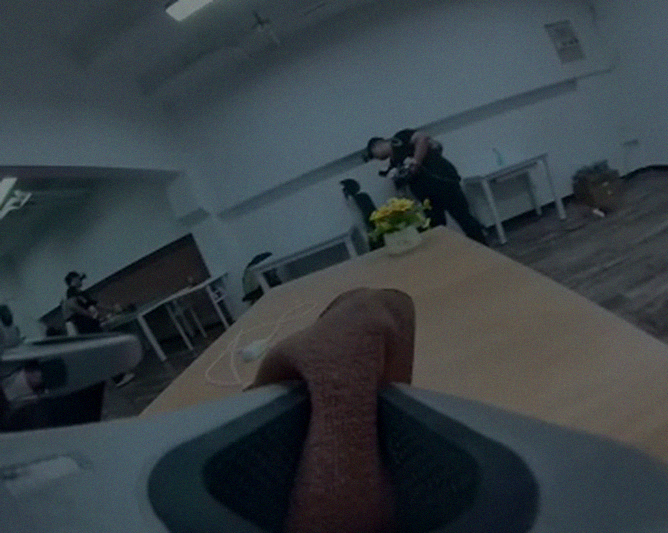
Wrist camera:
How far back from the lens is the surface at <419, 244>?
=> Approx. 93 cm
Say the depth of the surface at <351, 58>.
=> Approx. 263 cm
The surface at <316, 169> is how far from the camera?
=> Approx. 305 cm
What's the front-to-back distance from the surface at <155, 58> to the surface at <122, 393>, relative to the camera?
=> Approx. 41 cm
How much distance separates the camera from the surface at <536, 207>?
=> Approx. 277 cm
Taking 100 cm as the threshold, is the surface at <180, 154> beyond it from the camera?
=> Yes
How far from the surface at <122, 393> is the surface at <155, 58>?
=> Approx. 375 cm
